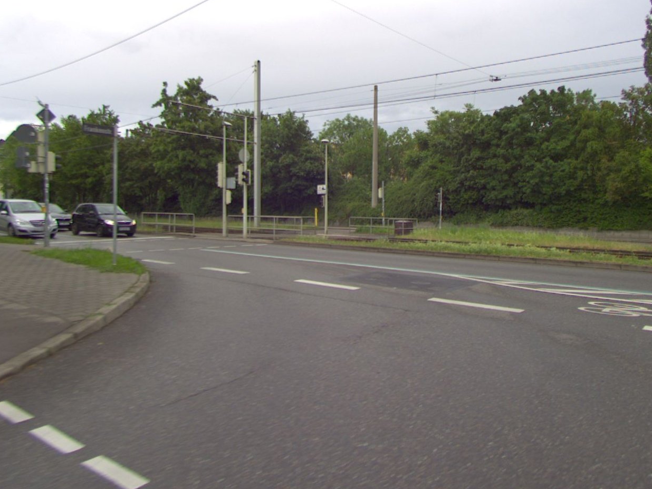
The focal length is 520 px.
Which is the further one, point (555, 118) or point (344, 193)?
point (344, 193)

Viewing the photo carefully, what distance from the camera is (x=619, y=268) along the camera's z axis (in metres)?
12.6

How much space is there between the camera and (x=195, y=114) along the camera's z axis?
42.9 metres

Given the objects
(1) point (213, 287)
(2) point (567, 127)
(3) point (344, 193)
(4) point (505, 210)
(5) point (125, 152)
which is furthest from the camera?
(3) point (344, 193)

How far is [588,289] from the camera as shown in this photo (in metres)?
9.47

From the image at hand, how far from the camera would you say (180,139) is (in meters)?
40.3

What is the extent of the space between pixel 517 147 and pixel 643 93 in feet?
27.3

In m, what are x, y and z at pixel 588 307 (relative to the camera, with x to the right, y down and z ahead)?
(3.91, 0.89, 7.93)

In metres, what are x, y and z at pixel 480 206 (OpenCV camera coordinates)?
(12.23, -2.90, 41.67)

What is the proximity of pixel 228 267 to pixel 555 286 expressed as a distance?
7.04 metres

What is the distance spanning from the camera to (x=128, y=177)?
4530 centimetres

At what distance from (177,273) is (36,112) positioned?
28.7 feet

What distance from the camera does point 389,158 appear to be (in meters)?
55.5

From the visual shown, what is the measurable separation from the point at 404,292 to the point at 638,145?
32.7 meters

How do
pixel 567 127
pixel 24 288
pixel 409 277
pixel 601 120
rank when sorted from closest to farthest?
pixel 24 288
pixel 409 277
pixel 601 120
pixel 567 127

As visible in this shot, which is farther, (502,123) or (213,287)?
(502,123)

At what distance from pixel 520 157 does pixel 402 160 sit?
62.8ft

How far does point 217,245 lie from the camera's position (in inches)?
727

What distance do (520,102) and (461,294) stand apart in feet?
121

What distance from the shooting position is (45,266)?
10409 millimetres

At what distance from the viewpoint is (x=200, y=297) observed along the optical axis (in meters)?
8.41

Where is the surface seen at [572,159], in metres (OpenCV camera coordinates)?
(16.67, -5.55, 35.50)

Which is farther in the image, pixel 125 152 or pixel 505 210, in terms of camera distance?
pixel 125 152
